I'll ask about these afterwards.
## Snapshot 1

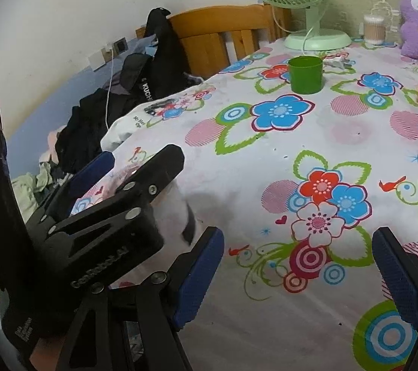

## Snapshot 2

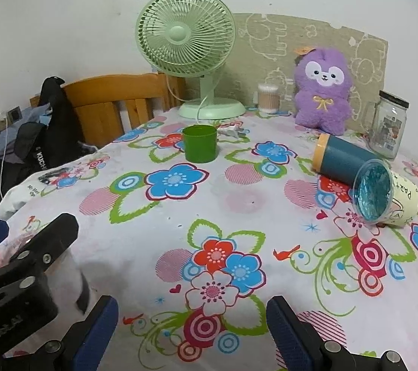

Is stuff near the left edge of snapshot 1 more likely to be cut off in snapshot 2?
Yes.
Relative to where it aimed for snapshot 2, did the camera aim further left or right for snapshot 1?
Left.
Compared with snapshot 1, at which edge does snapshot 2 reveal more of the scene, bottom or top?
Top.
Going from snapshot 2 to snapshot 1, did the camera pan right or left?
Left.
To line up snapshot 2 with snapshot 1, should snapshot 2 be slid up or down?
Up.
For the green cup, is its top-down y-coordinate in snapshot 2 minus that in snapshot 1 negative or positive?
Positive.
